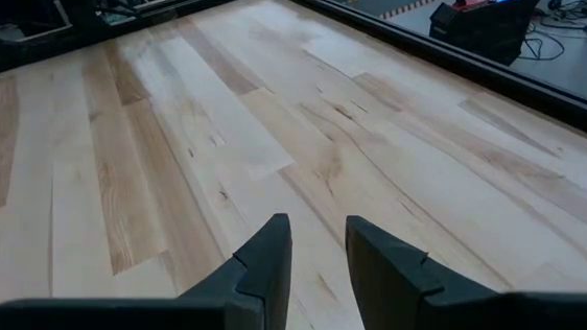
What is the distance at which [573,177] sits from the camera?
27.1 centimetres

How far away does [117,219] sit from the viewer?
29.2 centimetres

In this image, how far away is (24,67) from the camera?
0.586 metres

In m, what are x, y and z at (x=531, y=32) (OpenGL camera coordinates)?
(1.595, 0.887, -2.291)

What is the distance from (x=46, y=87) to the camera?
1.693 ft

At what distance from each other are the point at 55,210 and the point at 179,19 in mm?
504

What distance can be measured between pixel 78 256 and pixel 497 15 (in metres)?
2.100

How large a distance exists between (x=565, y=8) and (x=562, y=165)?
302.5cm

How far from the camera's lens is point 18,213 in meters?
0.312

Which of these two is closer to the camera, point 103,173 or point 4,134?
point 103,173

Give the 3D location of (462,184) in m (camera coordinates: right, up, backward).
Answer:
(0.138, -0.016, -0.279)

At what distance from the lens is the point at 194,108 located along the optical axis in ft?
1.371

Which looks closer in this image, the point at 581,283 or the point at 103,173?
the point at 581,283

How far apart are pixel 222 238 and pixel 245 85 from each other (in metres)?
0.244

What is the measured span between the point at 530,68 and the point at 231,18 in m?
2.006

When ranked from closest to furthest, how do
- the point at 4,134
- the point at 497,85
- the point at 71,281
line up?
the point at 71,281, the point at 497,85, the point at 4,134

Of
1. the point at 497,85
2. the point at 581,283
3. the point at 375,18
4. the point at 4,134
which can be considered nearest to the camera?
the point at 581,283

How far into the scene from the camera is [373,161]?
1.020 feet

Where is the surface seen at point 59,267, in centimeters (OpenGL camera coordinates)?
(-18.4, -8.1, -26.0)

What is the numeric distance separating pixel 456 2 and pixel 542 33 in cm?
95.4

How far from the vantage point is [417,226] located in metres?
0.254

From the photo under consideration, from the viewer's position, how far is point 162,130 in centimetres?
38.8

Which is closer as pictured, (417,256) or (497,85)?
(417,256)
